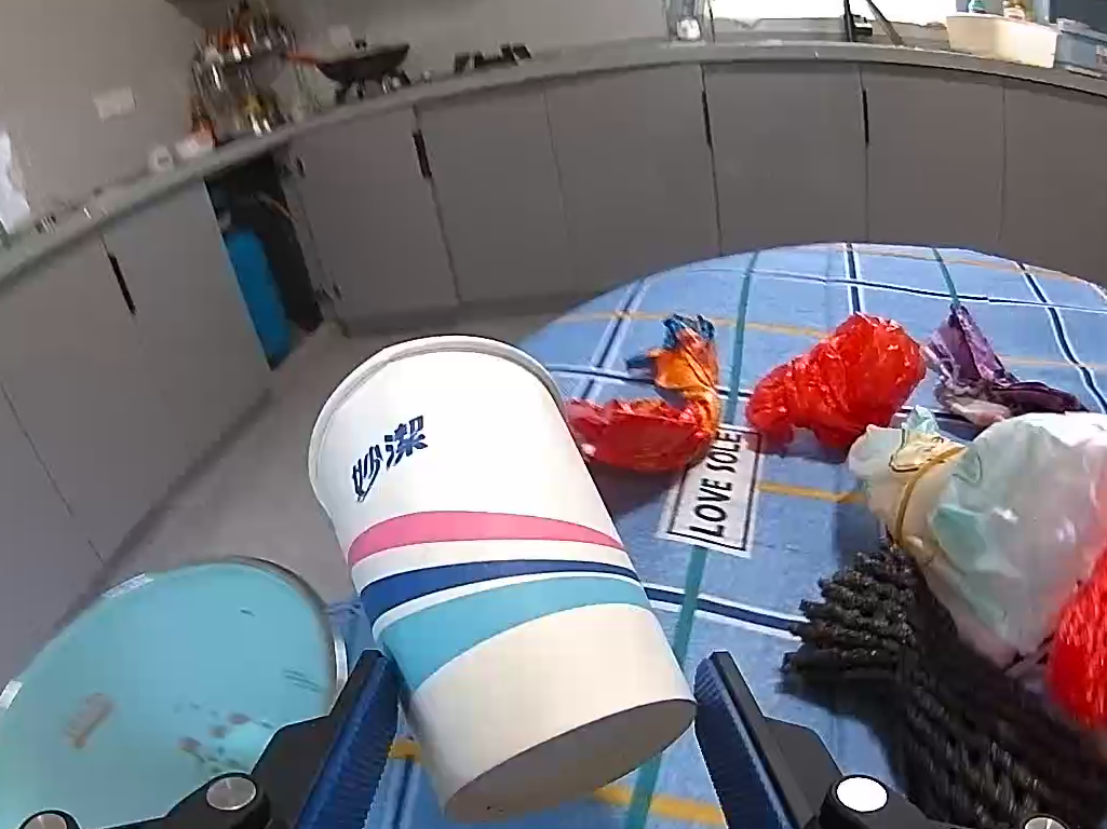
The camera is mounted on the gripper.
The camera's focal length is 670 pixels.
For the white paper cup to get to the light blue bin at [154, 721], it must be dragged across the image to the left.
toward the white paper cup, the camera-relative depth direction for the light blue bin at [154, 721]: closer
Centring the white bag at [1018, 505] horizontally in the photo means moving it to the left.
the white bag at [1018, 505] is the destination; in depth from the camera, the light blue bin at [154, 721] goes closer
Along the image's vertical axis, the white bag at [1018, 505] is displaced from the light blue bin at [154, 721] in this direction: up.
